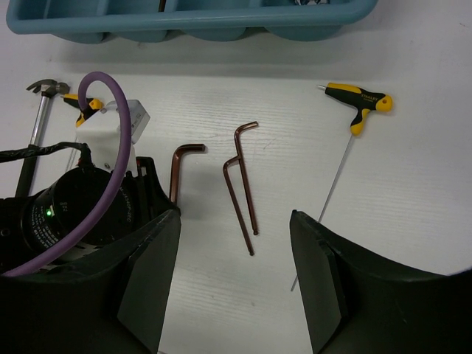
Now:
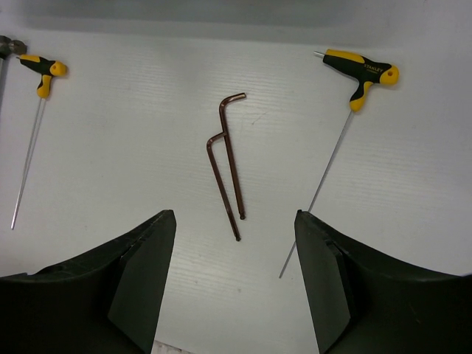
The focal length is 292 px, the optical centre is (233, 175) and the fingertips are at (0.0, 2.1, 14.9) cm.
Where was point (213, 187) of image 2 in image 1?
[228, 206]
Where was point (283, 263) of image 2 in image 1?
[294, 276]
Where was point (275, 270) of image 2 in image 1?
[287, 283]
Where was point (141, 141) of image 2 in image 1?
[164, 166]
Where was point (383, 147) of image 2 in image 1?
[382, 166]
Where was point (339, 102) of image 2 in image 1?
[341, 128]
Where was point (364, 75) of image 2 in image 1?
[362, 103]
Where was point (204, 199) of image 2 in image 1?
[221, 217]
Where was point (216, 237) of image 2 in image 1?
[231, 252]
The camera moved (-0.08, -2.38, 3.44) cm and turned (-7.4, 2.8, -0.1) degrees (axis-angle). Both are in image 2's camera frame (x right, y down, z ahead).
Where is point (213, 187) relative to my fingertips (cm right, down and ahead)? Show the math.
Same point in image 1: (228, 206)
Lens distortion: small
With the camera's turn undone = (228, 206) rotated by (7.4, -2.8, 0.1) degrees = (214, 168)
Shift in y = 168 - 187 = -19 px
Pixels from centre = 168 - 175 = -7 px
Depth = (focal length * move down - pixels from centre * move ahead) / shift = (292 * (-2.38) - (-7) * 3.44) / (-19) = (-694.96 - (-24.08)) / (-19) = -670.88 / (-19) = 35.3 cm
Right of the camera = (x - centre x) * depth / focal length = (213 - 233) * 35.3 / 292 = -2.4 cm
Down from the camera = (y - centre y) * depth / focal length = (187 - 175) * 35.3 / 292 = 1.5 cm
Offset = (right, down, depth) - fingertips = (-2.4, 1.5, 35.3) - (0.0, 2.1, 14.9) = (-2.4, -0.6, 20.4) cm
Would closing now pinch that exact spot? no
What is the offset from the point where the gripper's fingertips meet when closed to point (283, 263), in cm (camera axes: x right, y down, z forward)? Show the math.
Same point in image 1: (294, 276)
Lens distortion: small
With the camera's turn undone = (294, 276) rotated by (7.4, -2.8, 0.1) degrees = (277, 235)
Shift in y = 235 - 263 = -28 px
Pixels from centre = 235 - 175 = 60 px
Depth = (focal length * move down - pixels from centre * move ahead) / shift = (292 * (-2.38) - 60 * 3.44) / (-28) = (-694.96 - 206.4) / (-28) = -901.36 / (-28) = 32.2 cm
Right of the camera = (x - centre x) * depth / focal length = (283 - 233) * 32.2 / 292 = 5.5 cm
Down from the camera = (y - centre y) * depth / focal length = (263 - 175) * 32.2 / 292 = 9.7 cm
Offset = (right, down, depth) - fingertips = (5.5, 9.7, 32.2) - (0.0, 2.1, 14.9) = (5.5, 7.6, 17.3) cm
Would closing now pinch that exact spot? no
